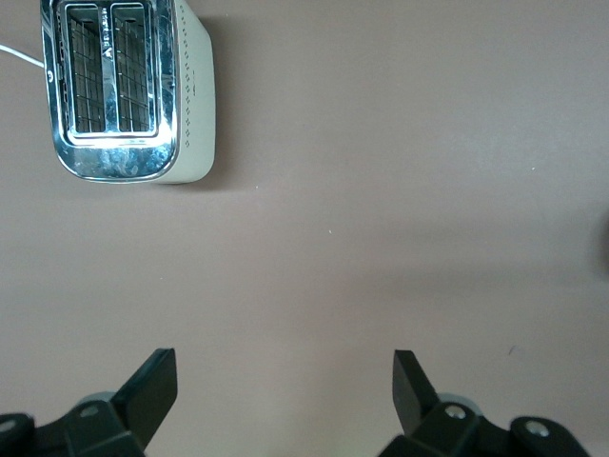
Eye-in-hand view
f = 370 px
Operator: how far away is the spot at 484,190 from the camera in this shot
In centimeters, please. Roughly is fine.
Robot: Approximately 59 cm.
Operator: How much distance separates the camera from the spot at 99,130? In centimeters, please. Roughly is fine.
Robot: Approximately 46 cm.
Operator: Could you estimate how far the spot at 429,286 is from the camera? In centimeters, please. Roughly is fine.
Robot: Approximately 62 cm.
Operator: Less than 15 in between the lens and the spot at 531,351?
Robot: No.
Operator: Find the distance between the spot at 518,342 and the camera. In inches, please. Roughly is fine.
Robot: Approximately 25 in.
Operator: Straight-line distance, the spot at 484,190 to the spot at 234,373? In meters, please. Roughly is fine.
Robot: Approximately 0.52 m.
